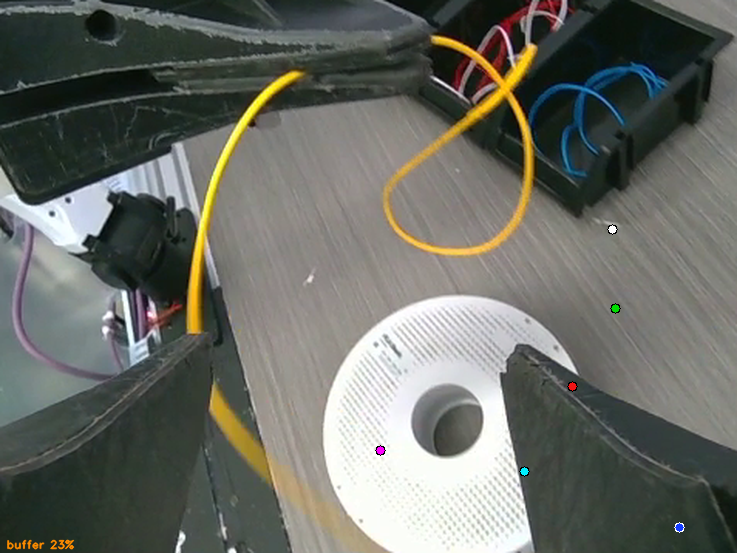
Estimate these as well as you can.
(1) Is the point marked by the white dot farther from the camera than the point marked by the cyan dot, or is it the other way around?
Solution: Of the point marked by the white dot and the point marked by the cyan dot, the camera is farther from the point marked by the white dot.
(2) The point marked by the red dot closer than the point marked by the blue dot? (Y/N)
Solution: N
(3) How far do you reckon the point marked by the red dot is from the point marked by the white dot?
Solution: The direct distance between the point marked by the red dot and the point marked by the white dot works out to 46.1 centimeters.
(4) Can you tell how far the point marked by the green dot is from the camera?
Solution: The point marked by the green dot appears at a camera distance of 50.0 centimeters.
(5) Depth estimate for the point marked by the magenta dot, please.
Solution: The distance from the camera to the point marked by the magenta dot comes out to 45.4 centimeters.
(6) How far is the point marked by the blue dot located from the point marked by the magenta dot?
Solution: From the point marked by the blue dot to the point marked by the magenta dot it is 40.1 centimeters.
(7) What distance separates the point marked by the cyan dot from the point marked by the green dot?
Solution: The real-world distance between the point marked by the cyan dot and the point marked by the green dot is approximately 40.9 centimeters.
